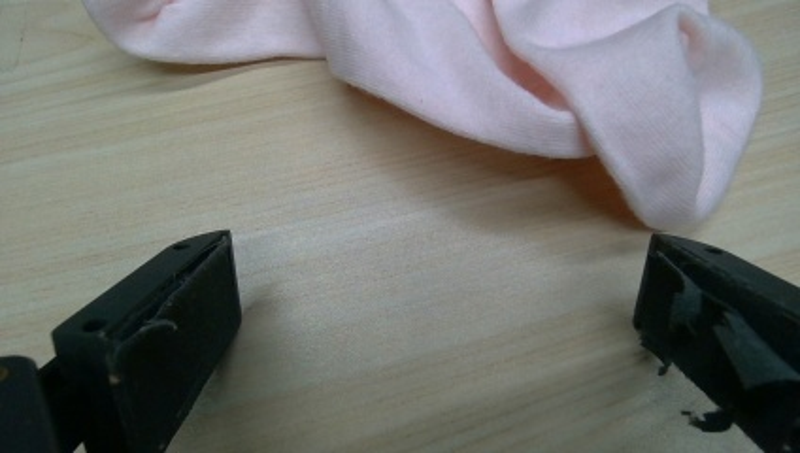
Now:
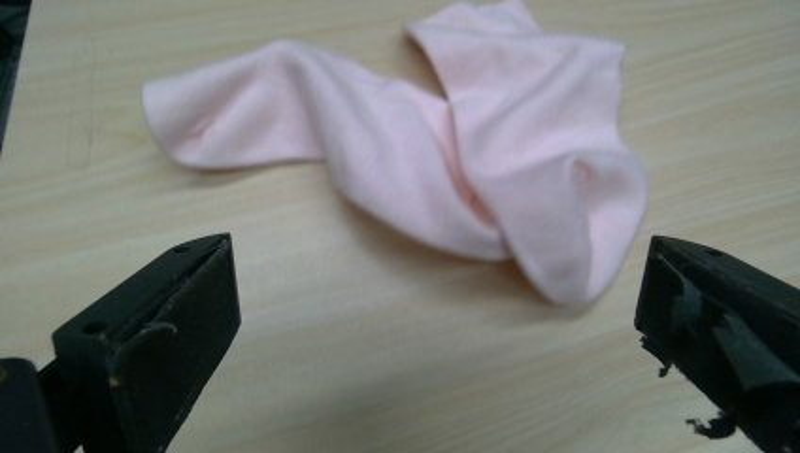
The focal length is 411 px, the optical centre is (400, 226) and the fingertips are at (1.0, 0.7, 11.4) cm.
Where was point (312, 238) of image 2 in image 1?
[306, 150]
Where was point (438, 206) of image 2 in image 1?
[479, 85]
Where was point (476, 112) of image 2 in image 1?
out of view
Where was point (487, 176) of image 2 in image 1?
[547, 44]
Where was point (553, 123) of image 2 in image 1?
out of view
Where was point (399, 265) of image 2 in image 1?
[422, 181]
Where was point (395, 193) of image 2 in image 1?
[416, 70]
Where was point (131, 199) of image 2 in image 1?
[68, 105]
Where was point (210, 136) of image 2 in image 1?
[168, 18]
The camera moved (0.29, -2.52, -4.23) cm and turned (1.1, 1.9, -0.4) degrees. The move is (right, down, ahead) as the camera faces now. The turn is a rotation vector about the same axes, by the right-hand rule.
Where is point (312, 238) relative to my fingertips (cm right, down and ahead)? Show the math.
Same point in image 1: (306, 150)
Lens distortion: small
With the camera's turn undone = (306, 150) rotated by (-1.1, -1.9, 0.4) degrees = (292, 157)
Disparity in y = 157 − 238 = -81 px
Pixels from centre = 157 − 226 = -69 px
Depth = (focal length × move down − pixels from centre × move ahead) / disparity = (411 × (-2.52) − (-69) × (-4.23)) / (-81) = (-1035.72 − 291.87) / (-81) = -1327.59 / (-81) = 16.4 cm
Right of the camera = (x − centre x) × depth / focal length = (312 − 400) × 16.4 / 411 = -3.5 cm
Down from the camera = (y − centre y) × depth / focal length = (238 − 226) × 16.4 / 411 = 0.5 cm
Offset = (right, down, depth) − fingertips = (-3.5, 0.5, 16.4) − (1.0, 0.7, 11.4) = (-4.5, -0.2, 5.0) cm
Would the fingertips close on that exact spot? no
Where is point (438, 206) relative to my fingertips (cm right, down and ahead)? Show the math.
Same point in image 1: (479, 85)
Lens distortion: small
With the camera's turn undone = (479, 85) rotated by (-1.1, -1.9, 0.4) degrees = (465, 95)
Disparity in y = 95 − 206 = -111 px
Pixels from centre = 95 − 226 = -131 px
Depth = (focal length × move down − pixels from centre × move ahead) / disparity = (411 × (-2.52) − (-131) × (-4.23)) / (-111) = (-1035.72 − 554.13) / (-111) = -1589.85 / (-111) = 14.3 cm
Right of the camera = (x − centre x) × depth / focal length = (438 − 400) × 14.3 / 411 = 1.3 cm
Down from the camera = (y − centre y) × depth / focal length = (206 − 226) × 14.3 / 411 = -0.7 cm
Offset = (right, down, depth) − fingertips = (1.3, -0.7, 14.3) − (1.0, 0.7, 11.4) = (0.3, -1.4, 2.9) cm
Would the fingertips close on that exact spot? no
